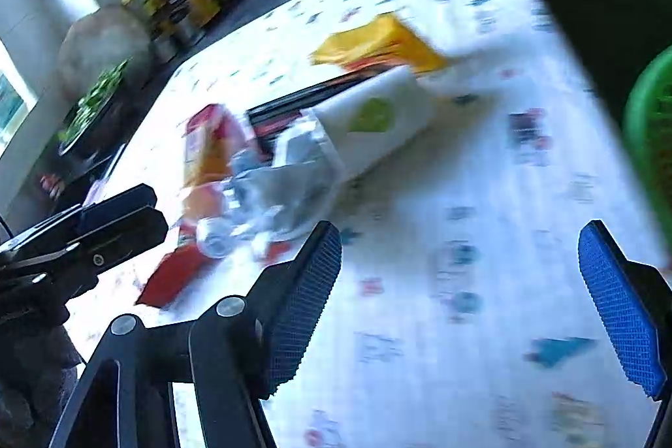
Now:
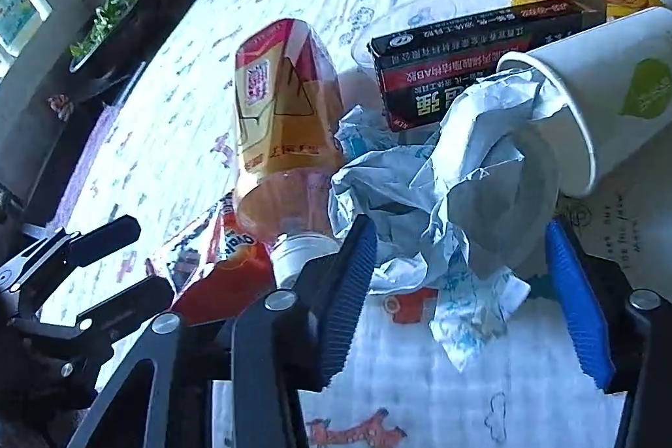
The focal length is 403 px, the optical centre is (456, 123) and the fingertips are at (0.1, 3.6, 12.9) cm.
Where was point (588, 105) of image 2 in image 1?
[332, 130]
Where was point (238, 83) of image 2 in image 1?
[183, 145]
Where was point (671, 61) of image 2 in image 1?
[392, 97]
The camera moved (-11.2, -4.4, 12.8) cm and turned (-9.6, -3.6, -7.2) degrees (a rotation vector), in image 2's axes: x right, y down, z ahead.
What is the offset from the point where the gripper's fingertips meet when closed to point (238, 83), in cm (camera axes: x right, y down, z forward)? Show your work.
In image 1: (183, 145)
Lens distortion: large, but it mostly cancels out here
Corrected for the turn = (183, 145) rotated by (9.6, 3.6, 7.2) degrees = (219, 46)
Shift in y = 46 - 83 = -37 px
Pixels from centre = 46 - 123 = -77 px
Depth = (focal length * move down - pixels from centre * move ahead) / shift = (403 * (-4.4) - (-77) * 12.8) / (-37) = (-1773.2 - (-985.6)) / (-37) = -787.6 / (-37) = 21.3 cm
Right of the camera ≈ -13.0 cm
Down from the camera ≈ -2.4 cm
From the fingertips = (right, down, depth) - fingertips = (-13.0, -2.4, 21.3) - (0.1, 3.6, 12.9) = (-13.1, -6.0, 8.4) cm
If I closed now, would that point be between the fingertips? no
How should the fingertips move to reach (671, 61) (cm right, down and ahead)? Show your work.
In image 1: (392, 97)
Lens distortion: too large to triangulate
Depth by eye ≈ 15.1 cm
Right of the camera ≈ 9.1 cm
Down from the camera ≈ -2.6 cm
From the fingertips = (right, down, depth) - fingertips = (9.1, -2.6, 15.1) - (0.1, 3.6, 12.9) = (9.0, -6.2, 2.2) cm
If I closed now, would that point be between the fingertips? no
